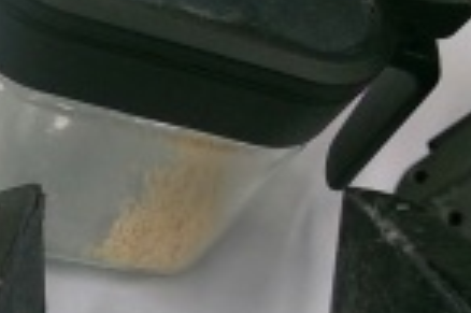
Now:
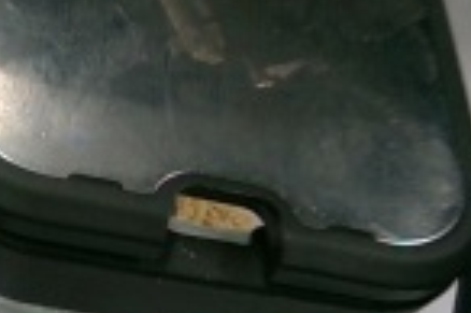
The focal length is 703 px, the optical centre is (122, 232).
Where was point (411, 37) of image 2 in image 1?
moved
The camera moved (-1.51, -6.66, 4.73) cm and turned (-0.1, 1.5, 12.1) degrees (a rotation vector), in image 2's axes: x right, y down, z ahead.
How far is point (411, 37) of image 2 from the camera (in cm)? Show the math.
In image 1: it moved, so can't triangulate
Estimated depth ≈ 9.2 cm
